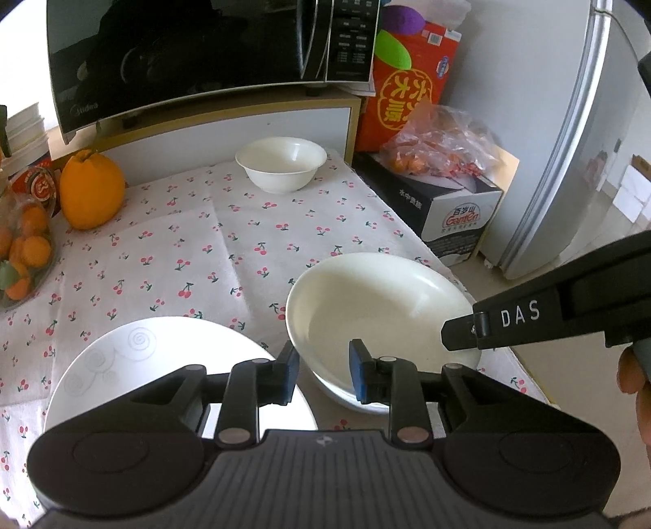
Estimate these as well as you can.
Query: what depth is the box @ (451, 212) at
(in cm)
Result: 60 centimeters
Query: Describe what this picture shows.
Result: A black gripper reaches over a table covered with a cherry-print cloth, where white dishes sit near oranges, a microwave and some boxes.
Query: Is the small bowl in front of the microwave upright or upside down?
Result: The small bowl is upright.
Query: What's the z-distance of the point at (496, 252) from the camera in cm?
Result: 74 centimeters
Query: Would you say the point at (269, 228) lies more than 20 centimeters from where the camera is? Return a boolean.
Result: true
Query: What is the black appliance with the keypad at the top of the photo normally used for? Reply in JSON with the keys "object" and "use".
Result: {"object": "microwave", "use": "heating food"}
Query: In this picture, how far from the camera is the cherry-print cloth @ (195, 244) in cm?
Result: 30 centimeters
